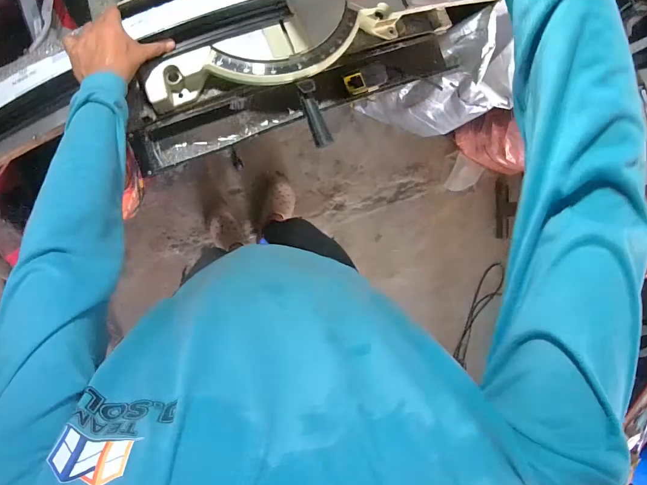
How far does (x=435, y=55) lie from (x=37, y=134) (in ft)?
2.520

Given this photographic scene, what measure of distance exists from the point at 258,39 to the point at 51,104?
1.112 feet

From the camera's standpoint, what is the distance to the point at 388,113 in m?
1.236

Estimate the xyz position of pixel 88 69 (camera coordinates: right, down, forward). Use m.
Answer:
(-0.289, -0.213, 0.357)

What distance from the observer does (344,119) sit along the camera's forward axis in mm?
1395

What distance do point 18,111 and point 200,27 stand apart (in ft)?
1.053

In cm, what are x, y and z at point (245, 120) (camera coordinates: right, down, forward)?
(-13.4, -21.4, 61.7)

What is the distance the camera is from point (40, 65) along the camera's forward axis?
0.356 meters

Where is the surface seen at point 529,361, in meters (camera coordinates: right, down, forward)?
(0.138, 0.081, 0.209)

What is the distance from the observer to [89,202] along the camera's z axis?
301 millimetres

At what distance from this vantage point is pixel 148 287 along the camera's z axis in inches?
54.25

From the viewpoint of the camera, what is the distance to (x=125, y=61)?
1.239 ft

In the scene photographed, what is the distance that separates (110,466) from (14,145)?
1.690 feet

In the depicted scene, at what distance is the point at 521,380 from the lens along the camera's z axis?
0.698 feet

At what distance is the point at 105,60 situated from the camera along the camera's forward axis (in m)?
0.360

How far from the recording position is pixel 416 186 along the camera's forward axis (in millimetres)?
1470
